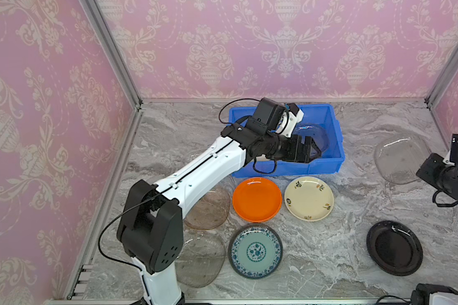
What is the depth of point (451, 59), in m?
1.100
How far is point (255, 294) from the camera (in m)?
0.798
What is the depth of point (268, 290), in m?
0.800
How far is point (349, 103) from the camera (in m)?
1.235
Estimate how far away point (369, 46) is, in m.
1.077
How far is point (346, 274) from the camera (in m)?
0.823
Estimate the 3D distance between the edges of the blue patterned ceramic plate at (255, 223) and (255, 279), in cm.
14.7
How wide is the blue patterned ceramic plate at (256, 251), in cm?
15.2
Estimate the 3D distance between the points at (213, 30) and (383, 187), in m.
0.761
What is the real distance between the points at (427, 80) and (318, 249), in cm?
78.7
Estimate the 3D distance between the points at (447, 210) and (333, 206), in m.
0.350
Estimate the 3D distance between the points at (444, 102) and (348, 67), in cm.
41.4
